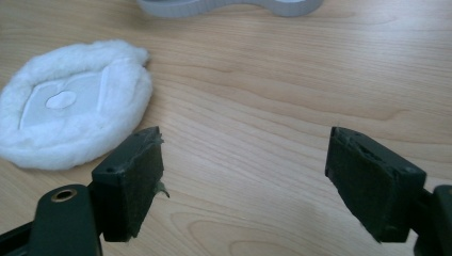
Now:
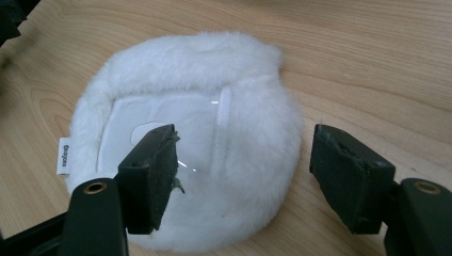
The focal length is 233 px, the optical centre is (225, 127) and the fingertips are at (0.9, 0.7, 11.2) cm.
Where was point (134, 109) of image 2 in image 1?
[49, 88]
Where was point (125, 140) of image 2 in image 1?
[41, 107]
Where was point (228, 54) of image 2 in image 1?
[107, 48]
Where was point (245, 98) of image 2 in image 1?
[115, 69]
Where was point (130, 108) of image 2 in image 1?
[46, 89]
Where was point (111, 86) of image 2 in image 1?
[31, 76]
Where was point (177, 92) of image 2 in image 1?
[78, 74]
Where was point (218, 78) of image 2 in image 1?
[101, 61]
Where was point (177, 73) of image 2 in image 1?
[77, 61]
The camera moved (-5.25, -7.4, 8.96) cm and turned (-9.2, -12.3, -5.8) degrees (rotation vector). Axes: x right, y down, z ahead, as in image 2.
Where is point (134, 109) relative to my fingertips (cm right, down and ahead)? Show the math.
Match in image 1: (49, 88)
Lens distortion: small
Corrected for the turn = (49, 88) rotated by (9.2, 12.3, 5.8) degrees = (118, 41)
Parallax in y = 41 - 109 = -68 px
Pixels from centre = 41 - 127 = -86 px
Depth = (focal length · move down - pixels from centre · move ahead) / parallax = (233 · (-7.4) - (-86) · 8.96) / (-68) = (-1724.2 - (-770.56)) / (-68) = -953.64 / (-68) = 14.0 cm
Right of the camera = (x - centre x) · depth / focal length = (134 - 225) · 14.0 / 233 = -5.5 cm
Down from the camera = (y - centre y) · depth / focal length = (109 - 127) · 14.0 / 233 = -1.1 cm
Offset = (right, down, depth) - fingertips = (-5.5, -1.1, 14.0) - (0.9, 0.7, 11.2) = (-6.4, -1.8, 2.8) cm
Is that point where the fingertips would close? no
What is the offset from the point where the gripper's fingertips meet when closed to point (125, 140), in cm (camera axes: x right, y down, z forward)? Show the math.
Match in image 1: (41, 107)
Lens distortion: small
Corrected for the turn = (41, 107) rotated by (9.2, 12.3, 5.8) degrees = (112, 59)
Parallax in y = 59 - 140 = -81 px
Pixels from centre = 59 - 127 = -68 px
Depth = (focal length · move down - pixels from centre · move ahead) / parallax = (233 · (-7.4) - (-68) · 8.96) / (-81) = (-1724.2 - (-609.28)) / (-81) = -1114.92 / (-81) = 13.8 cm
Right of the camera = (x - centre x) · depth / focal length = (125 - 225) · 13.8 / 233 = -5.9 cm
Down from the camera = (y - centre y) · depth / focal length = (140 - 127) · 13.8 / 233 = 0.8 cm
Offset = (right, down, depth) - fingertips = (-5.9, 0.8, 13.8) - (0.9, 0.7, 11.2) = (-6.8, 0.1, 2.6) cm
Is that point where the fingertips would close? no
